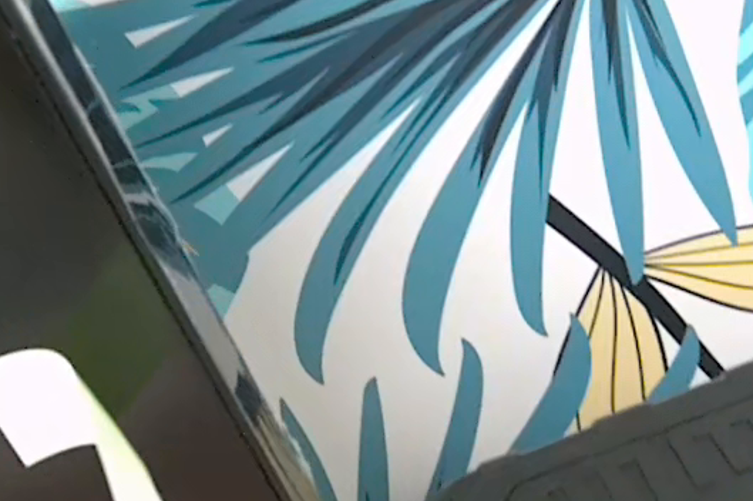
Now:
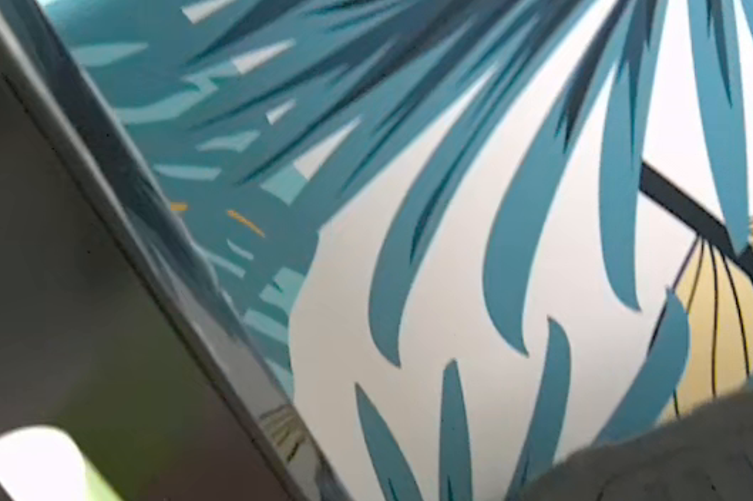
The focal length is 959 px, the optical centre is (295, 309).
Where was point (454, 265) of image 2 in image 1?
[376, 288]
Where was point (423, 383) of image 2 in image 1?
[344, 399]
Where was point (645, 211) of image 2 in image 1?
[552, 242]
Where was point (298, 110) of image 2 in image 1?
[233, 134]
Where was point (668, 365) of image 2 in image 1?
[571, 385]
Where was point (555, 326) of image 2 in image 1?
[469, 347]
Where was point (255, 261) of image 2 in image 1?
hidden
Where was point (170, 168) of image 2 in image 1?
hidden
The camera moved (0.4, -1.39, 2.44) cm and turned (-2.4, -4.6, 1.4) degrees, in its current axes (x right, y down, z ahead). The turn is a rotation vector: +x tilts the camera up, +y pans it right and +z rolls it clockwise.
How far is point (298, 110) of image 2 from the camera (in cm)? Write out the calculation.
In image 1: (233, 134)
Lens distortion: small, but non-square pixels can throw off triangulation
Estimated depth ~ 47.1 cm
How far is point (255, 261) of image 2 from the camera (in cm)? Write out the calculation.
In image 1: hidden, so can't triangulate
Estimated depth ~ 51.3 cm
